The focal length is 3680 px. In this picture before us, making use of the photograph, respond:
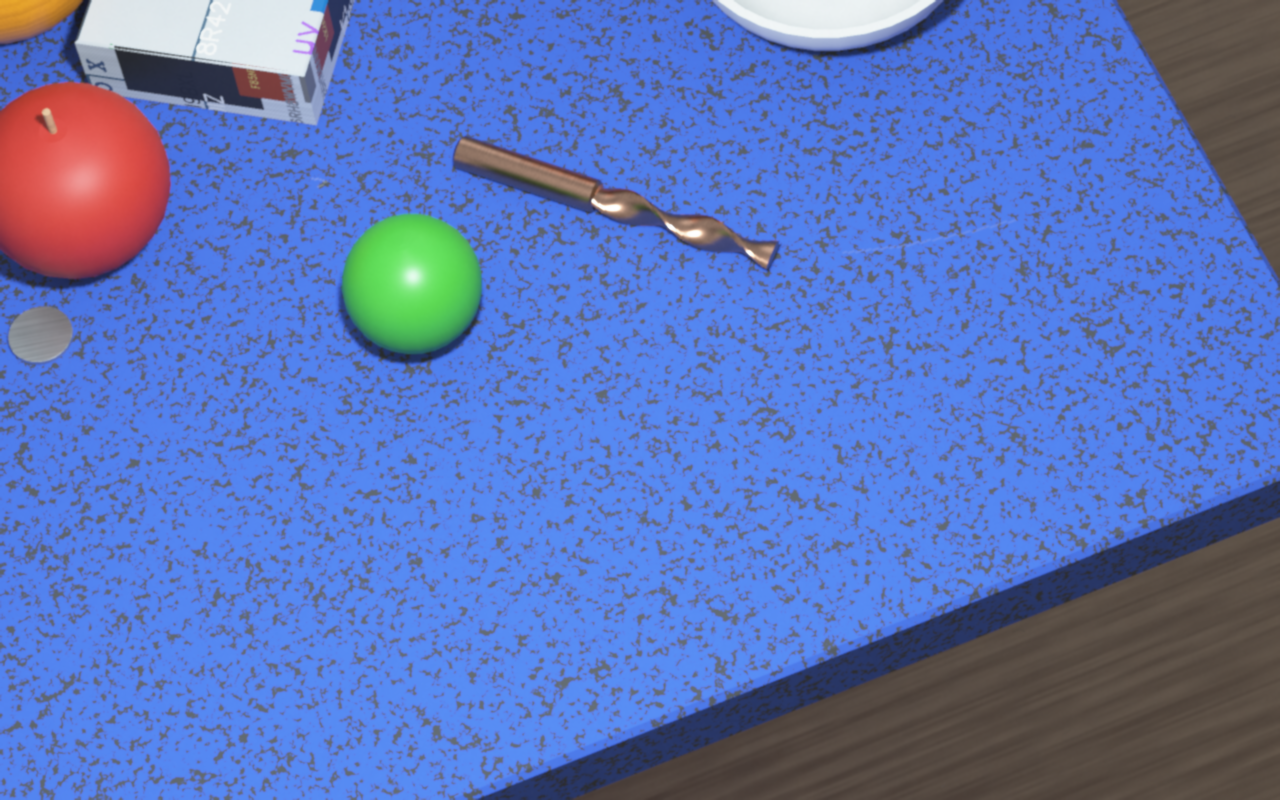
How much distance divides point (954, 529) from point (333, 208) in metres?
0.23

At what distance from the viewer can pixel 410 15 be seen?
1.20 m

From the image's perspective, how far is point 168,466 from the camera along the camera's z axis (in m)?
1.12

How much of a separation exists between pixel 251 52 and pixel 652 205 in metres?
0.14

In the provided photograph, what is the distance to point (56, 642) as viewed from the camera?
1094mm

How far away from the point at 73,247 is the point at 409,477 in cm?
12.4

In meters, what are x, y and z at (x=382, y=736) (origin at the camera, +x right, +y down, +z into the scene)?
(-0.075, 0.098, 1.073)

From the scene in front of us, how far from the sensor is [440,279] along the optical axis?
1103mm

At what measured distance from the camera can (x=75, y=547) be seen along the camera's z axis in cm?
111.0

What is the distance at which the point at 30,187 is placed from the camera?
111.2 cm

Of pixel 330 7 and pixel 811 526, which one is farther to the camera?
pixel 330 7

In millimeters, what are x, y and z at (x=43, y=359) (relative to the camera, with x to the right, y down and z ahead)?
(-185, -13, 1140)

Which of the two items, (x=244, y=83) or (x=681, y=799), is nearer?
(x=244, y=83)

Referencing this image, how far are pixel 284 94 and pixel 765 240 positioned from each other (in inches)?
6.32

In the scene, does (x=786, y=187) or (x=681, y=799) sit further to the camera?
(x=681, y=799)

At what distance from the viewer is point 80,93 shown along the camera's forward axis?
112.7 cm

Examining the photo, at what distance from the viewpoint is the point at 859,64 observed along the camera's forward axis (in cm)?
117.7

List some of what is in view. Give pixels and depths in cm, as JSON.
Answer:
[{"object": "ball", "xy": [412, 283], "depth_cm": 110.1}]
